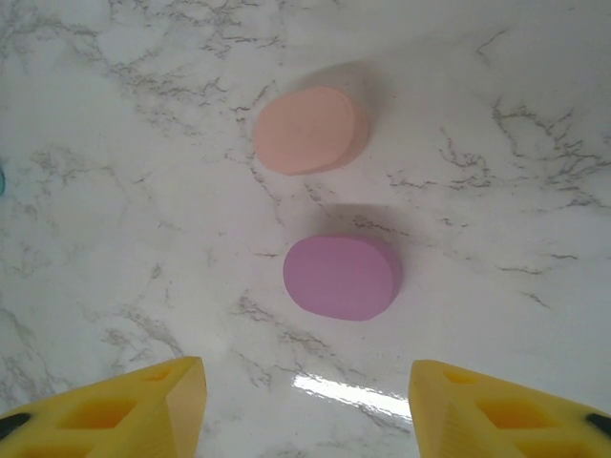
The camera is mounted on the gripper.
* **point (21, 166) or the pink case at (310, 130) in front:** The pink case at (310, 130)
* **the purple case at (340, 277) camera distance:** 7 inches
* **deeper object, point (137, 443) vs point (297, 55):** Point (297, 55)
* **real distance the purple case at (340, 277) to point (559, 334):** 4 inches
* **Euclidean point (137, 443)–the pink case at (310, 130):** 6 inches
